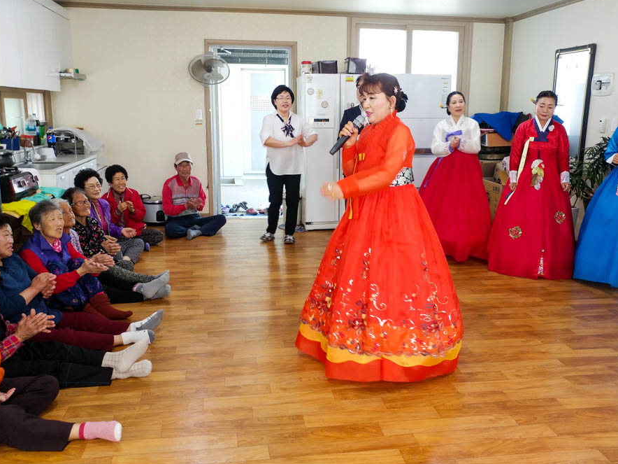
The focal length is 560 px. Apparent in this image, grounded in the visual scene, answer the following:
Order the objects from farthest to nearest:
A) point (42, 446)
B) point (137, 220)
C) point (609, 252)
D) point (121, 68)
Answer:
point (121, 68) > point (137, 220) > point (609, 252) > point (42, 446)

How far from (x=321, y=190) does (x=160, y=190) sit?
443 cm

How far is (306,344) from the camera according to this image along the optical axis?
2.88 metres

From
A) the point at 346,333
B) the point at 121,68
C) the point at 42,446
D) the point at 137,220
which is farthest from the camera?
the point at 121,68

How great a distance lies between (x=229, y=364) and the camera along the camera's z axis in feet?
9.45

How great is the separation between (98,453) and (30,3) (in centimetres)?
432

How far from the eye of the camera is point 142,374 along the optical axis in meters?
2.70

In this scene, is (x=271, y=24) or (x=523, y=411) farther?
(x=271, y=24)

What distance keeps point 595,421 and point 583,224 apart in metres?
2.33

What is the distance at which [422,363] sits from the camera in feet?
8.49

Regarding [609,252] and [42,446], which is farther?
[609,252]

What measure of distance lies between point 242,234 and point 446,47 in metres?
3.29

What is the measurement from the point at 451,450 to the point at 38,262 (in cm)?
221

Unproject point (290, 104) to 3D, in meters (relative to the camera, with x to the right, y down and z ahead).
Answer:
(-0.18, -1.24, 5.46)

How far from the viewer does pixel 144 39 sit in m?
6.20

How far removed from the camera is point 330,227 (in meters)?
6.16

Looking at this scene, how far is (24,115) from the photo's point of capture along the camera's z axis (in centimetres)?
553

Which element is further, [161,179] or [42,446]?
[161,179]

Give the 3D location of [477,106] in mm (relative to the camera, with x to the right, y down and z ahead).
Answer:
(2047, -1525, 6761)

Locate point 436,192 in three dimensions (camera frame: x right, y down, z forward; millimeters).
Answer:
(1120, -350, 4905)

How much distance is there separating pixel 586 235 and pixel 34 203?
3.88 meters

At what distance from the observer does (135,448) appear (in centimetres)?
215

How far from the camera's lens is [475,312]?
11.9ft
